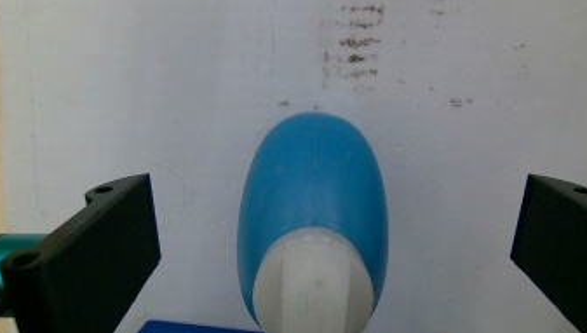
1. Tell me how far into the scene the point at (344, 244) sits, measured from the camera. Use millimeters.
about 104 millimetres
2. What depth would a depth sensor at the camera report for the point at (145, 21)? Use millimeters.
about 273 millimetres
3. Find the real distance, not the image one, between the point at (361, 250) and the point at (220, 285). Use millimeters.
about 212 millimetres
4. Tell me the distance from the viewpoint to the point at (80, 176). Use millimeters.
about 292 millimetres
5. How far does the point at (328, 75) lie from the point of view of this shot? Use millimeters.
about 274 millimetres
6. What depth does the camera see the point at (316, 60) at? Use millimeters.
about 272 millimetres
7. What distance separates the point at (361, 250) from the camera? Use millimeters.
about 114 millimetres
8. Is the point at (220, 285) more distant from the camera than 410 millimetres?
no
